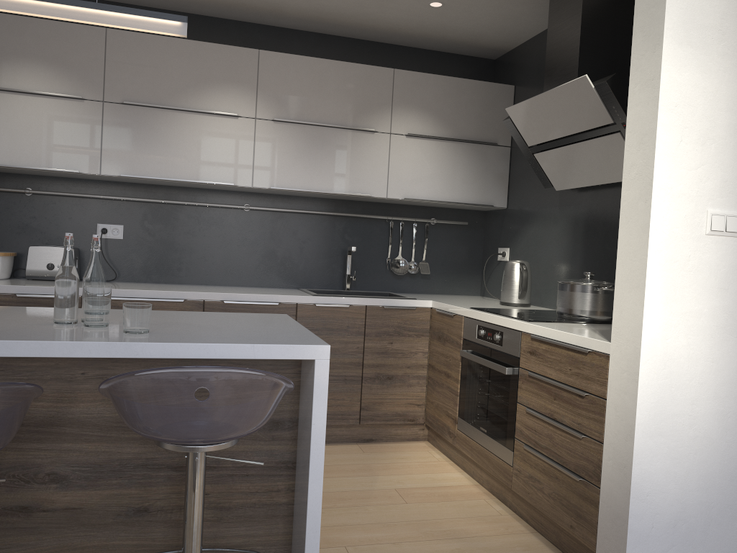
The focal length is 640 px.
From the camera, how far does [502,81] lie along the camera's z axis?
14.2ft

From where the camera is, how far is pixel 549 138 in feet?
10.6

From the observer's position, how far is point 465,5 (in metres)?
3.52

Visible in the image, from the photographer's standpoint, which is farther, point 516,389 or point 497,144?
point 497,144

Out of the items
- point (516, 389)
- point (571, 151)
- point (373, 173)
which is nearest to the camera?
point (516, 389)

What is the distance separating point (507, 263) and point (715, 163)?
169 cm

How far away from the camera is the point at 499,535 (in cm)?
258

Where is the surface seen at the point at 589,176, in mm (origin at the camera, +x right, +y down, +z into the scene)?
(1094, -493, 3156)

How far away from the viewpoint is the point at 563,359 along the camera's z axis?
2439 millimetres

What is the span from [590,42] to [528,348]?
144 centimetres

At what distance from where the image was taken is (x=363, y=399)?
3.67m

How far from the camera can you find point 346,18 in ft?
12.5

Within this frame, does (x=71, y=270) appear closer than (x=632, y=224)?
Yes

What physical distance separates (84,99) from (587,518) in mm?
3168

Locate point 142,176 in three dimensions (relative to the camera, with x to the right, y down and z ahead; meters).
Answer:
(-1.25, -0.55, 3.54)

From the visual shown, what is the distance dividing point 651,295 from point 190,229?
2789 millimetres

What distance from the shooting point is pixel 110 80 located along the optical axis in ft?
11.4

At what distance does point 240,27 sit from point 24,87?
130 centimetres

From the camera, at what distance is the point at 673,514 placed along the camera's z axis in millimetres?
2096

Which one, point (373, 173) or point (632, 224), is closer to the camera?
point (632, 224)

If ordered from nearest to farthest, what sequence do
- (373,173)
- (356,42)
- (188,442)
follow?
(188,442) → (373,173) → (356,42)

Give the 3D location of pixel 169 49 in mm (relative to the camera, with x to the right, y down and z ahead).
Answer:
(-1109, -1265, 3556)

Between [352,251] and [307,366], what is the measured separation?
7.06ft
